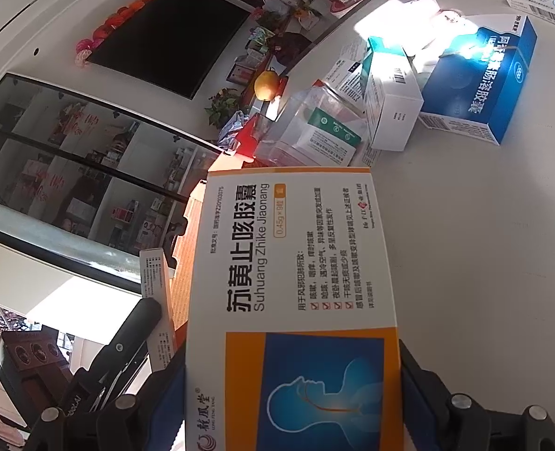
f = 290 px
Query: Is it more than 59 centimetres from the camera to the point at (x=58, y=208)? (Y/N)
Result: Y.
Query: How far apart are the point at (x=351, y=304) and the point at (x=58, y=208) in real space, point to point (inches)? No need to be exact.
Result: 73
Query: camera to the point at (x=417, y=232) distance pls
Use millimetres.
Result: 189
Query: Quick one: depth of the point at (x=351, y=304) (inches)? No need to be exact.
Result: 4
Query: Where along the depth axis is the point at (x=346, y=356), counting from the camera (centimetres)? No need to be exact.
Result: 9
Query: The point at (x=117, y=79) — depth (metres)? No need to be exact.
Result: 1.86
